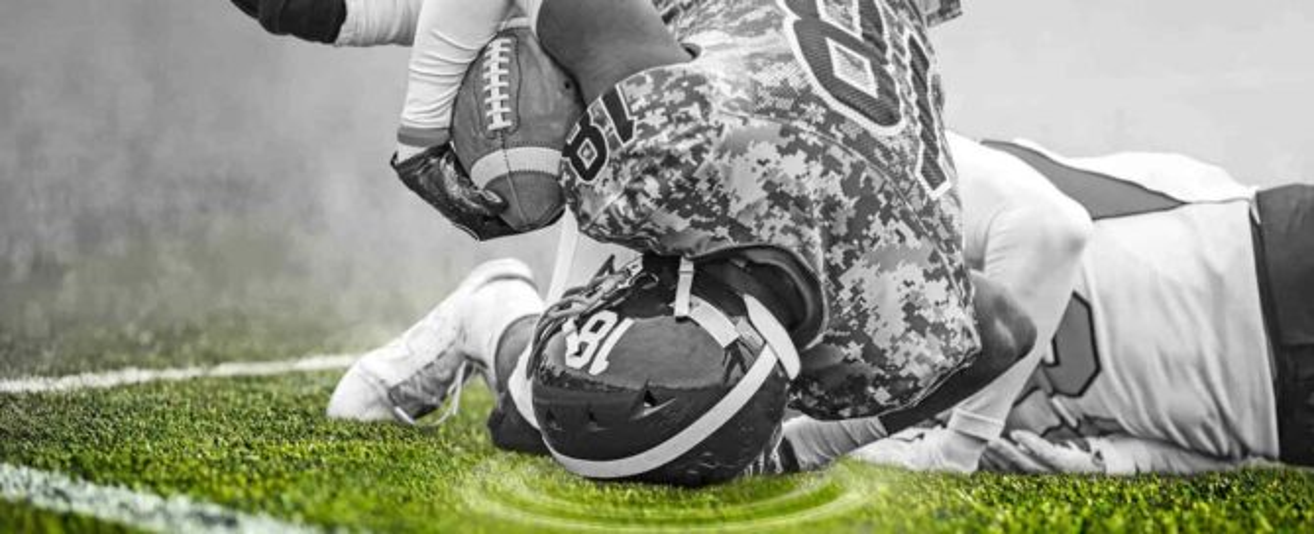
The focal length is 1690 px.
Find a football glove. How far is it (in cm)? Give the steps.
Pixel: (454, 193)
Edges: (393, 156), (511, 234)
Apparent size = sqrt((511 - 393)^2 + (234 - 156)^2) = 141 px
Physical size: about 18.0 cm
Depth = focal length * physical size / apparent size = 1690 * 18.0 / 141 = 215.7 cm
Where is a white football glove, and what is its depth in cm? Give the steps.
Pixel: (922, 452)
Edges: (849, 454), (979, 452)
Apparent size = sqrt((979 - 849)^2 + (454 - 452)^2) = 130 px
Physical size: about 19.1 cm
Depth = focal length * physical size / apparent size = 1690 * 19.1 / 130 = 248.3 cm
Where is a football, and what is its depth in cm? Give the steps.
Pixel: (517, 126)
Edges: (509, 28), (525, 230)
Apparent size = sqrt((525 - 509)^2 + (230 - 28)^2) = 203 px
Physical size: about 24.9 cm
Depth = focal length * physical size / apparent size = 1690 * 24.9 / 203 = 207.3 cm
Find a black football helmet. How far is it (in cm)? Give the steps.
Pixel: (660, 375)
Edges: (533, 379), (798, 370)
Apparent size = sqrt((798 - 533)^2 + (379 - 370)^2) = 265 px
Physical size: about 30.1 cm
Depth = focal length * physical size / apparent size = 1690 * 30.1 / 265 = 192.0 cm
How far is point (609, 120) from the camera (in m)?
1.918
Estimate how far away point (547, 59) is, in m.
2.049
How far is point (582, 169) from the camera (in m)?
1.945
